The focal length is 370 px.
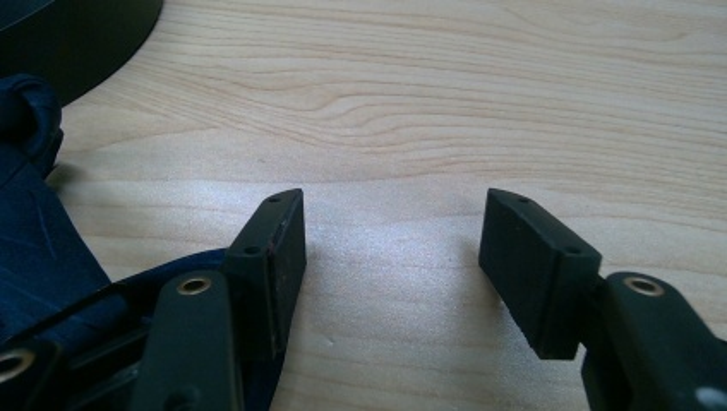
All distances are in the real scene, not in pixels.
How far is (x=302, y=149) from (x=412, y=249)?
0.167 feet

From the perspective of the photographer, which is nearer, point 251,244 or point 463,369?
point 251,244

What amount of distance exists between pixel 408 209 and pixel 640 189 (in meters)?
0.079

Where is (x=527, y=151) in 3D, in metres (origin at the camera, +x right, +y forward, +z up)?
(0.058, 0.130, 0.019)

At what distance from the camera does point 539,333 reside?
0.236ft

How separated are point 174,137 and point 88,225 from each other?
39 millimetres

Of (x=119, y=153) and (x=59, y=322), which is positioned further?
(x=119, y=153)

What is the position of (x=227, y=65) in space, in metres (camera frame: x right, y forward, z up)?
(-0.055, 0.150, 0.056)

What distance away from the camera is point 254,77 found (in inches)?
5.75

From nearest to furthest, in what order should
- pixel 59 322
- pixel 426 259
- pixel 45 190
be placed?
pixel 59 322 < pixel 45 190 < pixel 426 259

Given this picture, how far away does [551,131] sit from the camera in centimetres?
13.5

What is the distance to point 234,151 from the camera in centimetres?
12.9

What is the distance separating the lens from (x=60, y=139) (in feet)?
0.382

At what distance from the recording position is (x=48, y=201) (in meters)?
0.084

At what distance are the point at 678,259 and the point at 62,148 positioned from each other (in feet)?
0.671

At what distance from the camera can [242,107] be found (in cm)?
13.9

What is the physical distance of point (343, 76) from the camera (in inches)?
5.78
